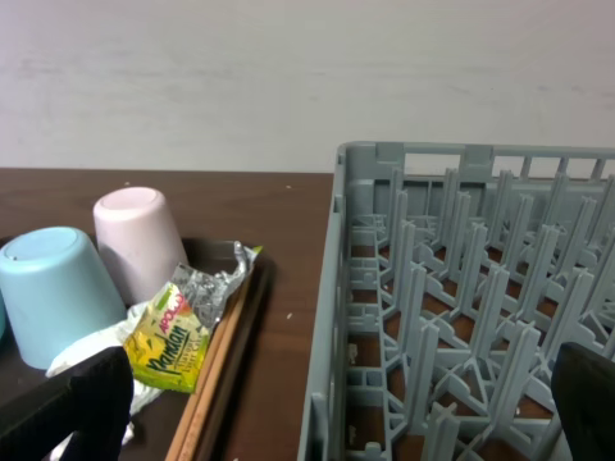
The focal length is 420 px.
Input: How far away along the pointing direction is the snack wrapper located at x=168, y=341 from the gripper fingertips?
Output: 0.165 m.
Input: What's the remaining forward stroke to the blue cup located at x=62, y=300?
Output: 0.162 m.
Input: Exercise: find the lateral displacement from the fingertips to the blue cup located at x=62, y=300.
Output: Left by 0.192 m.
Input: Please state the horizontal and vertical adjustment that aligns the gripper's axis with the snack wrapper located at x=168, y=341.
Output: Left by 0.126 m / down by 0.127 m.
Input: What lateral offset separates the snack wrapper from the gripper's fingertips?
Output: Left by 0.126 m.
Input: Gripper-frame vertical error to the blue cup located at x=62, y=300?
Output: Down by 0.090 m.
